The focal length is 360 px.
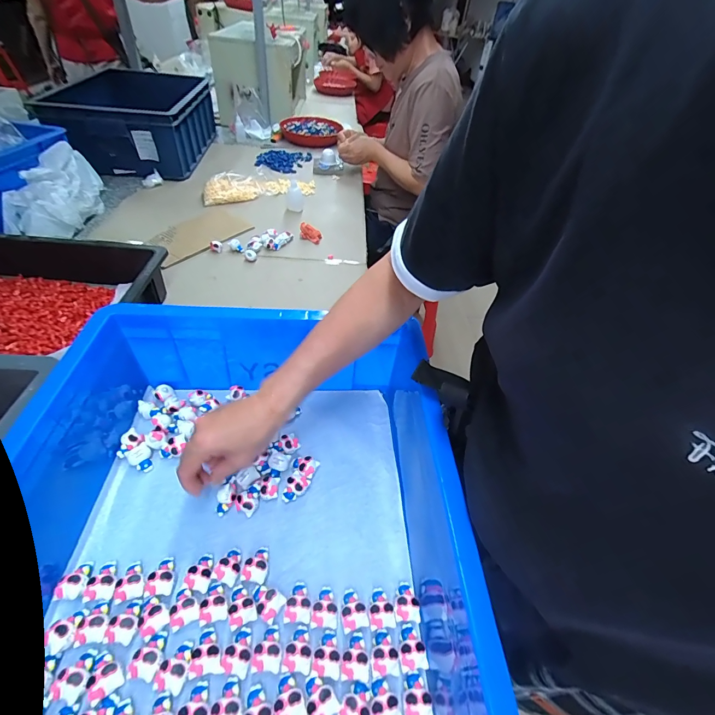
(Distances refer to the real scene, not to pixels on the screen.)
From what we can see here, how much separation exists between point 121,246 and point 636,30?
0.713 m

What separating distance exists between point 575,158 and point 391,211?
1073 mm

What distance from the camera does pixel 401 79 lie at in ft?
3.354

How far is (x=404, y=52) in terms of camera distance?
3.139 ft

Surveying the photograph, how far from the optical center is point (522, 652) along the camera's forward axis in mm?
344

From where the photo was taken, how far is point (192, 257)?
2.529 feet

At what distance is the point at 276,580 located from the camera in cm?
37.3

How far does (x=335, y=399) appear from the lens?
1.770 feet

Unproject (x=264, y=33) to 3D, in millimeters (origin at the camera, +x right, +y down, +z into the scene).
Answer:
(-323, -1123, 1237)

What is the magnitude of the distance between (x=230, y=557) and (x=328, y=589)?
0.107 m

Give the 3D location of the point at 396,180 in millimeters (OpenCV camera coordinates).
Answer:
(123, -557, 1121)

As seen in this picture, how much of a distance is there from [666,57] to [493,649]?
1.108ft

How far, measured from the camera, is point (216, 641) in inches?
12.96

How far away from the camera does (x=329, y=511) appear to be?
428 millimetres

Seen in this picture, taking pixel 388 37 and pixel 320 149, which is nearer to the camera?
pixel 388 37

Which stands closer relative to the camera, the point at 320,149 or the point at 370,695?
the point at 370,695

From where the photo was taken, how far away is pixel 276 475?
444 mm

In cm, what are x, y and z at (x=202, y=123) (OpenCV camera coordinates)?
(-49.8, -75.0, 114.6)

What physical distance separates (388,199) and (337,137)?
0.353m

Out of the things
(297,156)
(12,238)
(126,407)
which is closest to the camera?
(126,407)

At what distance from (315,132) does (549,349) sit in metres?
1.459

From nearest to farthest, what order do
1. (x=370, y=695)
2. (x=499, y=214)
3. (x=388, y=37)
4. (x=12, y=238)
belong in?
(x=499, y=214) < (x=370, y=695) < (x=12, y=238) < (x=388, y=37)

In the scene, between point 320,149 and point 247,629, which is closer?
point 247,629
